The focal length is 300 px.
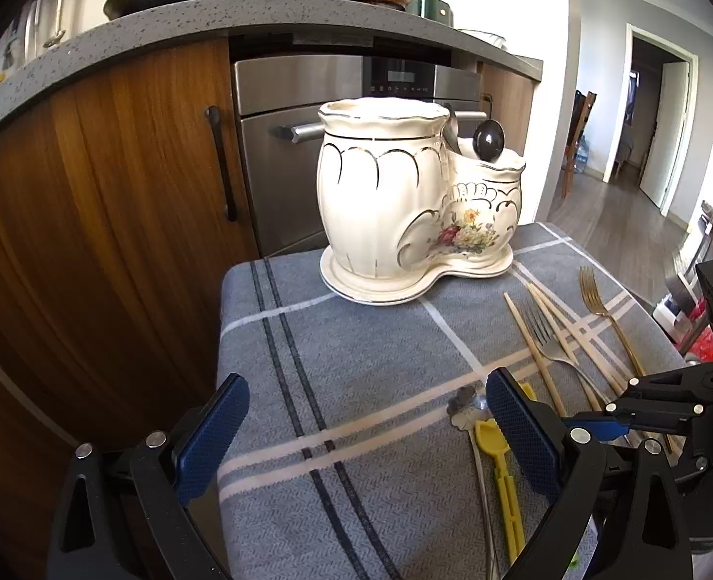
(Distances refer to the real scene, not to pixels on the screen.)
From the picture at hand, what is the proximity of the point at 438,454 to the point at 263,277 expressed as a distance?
0.214m

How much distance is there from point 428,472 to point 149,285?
37.8 centimetres

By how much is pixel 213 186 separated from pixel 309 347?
0.831 feet

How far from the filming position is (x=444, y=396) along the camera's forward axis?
0.602 feet

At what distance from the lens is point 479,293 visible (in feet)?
0.846

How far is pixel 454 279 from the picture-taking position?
271 mm

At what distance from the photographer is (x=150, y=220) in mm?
291

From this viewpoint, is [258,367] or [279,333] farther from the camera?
[279,333]

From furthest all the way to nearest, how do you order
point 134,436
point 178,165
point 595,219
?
point 595,219 > point 134,436 > point 178,165

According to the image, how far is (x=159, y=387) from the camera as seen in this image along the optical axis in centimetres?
40.1

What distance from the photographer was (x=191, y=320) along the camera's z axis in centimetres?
39.9

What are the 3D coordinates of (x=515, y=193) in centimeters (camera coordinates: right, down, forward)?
(12.5, -7.6, 20.4)

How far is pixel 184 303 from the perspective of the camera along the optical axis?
1.241 feet

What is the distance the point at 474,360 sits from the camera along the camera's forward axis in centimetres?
20.4

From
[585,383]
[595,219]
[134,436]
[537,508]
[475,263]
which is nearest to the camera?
[537,508]

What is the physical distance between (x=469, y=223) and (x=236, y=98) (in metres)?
0.303

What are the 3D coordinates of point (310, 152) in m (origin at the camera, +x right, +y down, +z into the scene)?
(-0.068, -0.200, 0.402)

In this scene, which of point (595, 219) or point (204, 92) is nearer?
point (204, 92)

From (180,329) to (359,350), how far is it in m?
0.319

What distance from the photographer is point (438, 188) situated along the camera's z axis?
17.8 cm

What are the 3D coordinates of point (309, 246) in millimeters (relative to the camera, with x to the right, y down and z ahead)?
(-79, -73, 496)

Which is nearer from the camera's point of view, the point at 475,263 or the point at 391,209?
the point at 391,209

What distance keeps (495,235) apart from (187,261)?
362 millimetres
